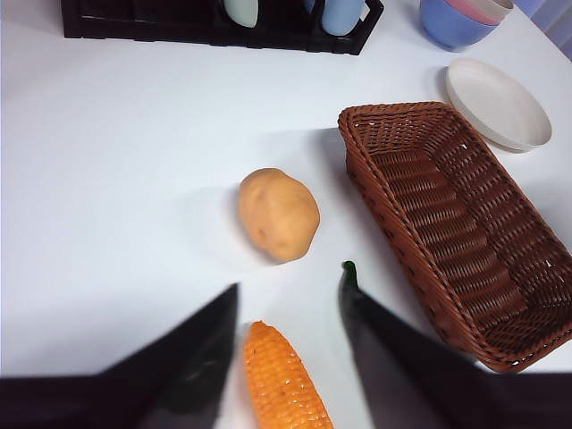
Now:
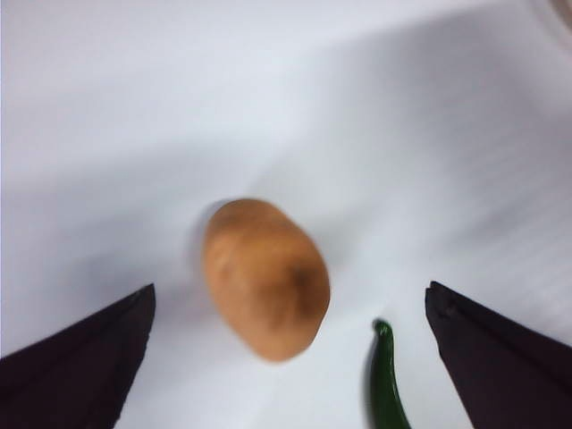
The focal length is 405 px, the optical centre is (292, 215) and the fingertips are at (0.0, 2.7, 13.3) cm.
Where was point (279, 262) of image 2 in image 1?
[293, 191]
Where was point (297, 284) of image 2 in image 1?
[303, 202]
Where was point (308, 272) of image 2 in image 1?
[309, 198]
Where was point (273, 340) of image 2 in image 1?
[290, 234]
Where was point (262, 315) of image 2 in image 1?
[284, 216]
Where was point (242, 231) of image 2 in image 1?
[269, 175]
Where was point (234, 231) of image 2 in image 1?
[264, 175]
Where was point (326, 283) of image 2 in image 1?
[318, 209]
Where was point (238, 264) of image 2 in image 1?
[269, 190]
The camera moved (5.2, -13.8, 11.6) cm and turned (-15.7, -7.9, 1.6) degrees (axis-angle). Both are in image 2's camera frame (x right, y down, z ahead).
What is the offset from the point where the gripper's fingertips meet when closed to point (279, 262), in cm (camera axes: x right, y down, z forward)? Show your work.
In image 1: (293, 191)
Lens distortion: small
Corrected for the turn = (293, 191) rotated by (15.7, 7.9, -1.6) degrees = (349, 73)
Shift in y = 73 − 262 = -189 px
Pixels from centre = 73 − 215 = -142 px
Depth = (focal length × move down − pixels from centre × move ahead) ÷ shift = (405 × (-13.8) − (-142) × 11.6) ÷ (-189) = (-5589 − (-1647.2)) ÷ (-189) = -3941.8 ÷ (-189) = 20.9 cm
Right of the camera = (x − centre x) × depth ÷ focal length = (279 − 292) × 20.9 ÷ 405 = -0.7 cm
Down from the camera = (y − centre y) × depth ÷ focal length = (262 − 215) × 20.9 ÷ 405 = 2.4 cm
From the fingertips = (right, down, depth) − fingertips = (-0.7, 2.4, 20.9) − (0.0, 2.7, 13.3) = (-0.7, -0.3, 7.6) cm
Between the fingers? no
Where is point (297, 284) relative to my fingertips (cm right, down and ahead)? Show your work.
In image 1: (303, 202)
Lens distortion: small
Corrected for the turn = (303, 202) rotated by (15.7, 7.9, -1.6) degrees = (360, 85)
Shift in y = 85 − 284 = -199 px
Pixels from centre = 85 − 215 = -130 px
Depth = (focal length × move down − pixels from centre × move ahead) ÷ shift = (405 × (-13.8) − (-130) × 11.6) ÷ (-199) = (-5589 − (-1508)) ÷ (-199) = -4081 ÷ (-199) = 20.5 cm
Right of the camera = (x − centre x) × depth ÷ focal length = (297 − 292) × 20.5 ÷ 405 = 0.3 cm
Down from the camera = (y − centre y) × depth ÷ focal length = (284 − 215) × 20.5 ÷ 405 = 3.5 cm
From the fingertips = (right, down, depth) − fingertips = (0.3, 3.5, 20.5) − (0.0, 2.7, 13.3) = (0.3, 0.8, 7.2) cm
Between the fingers? no
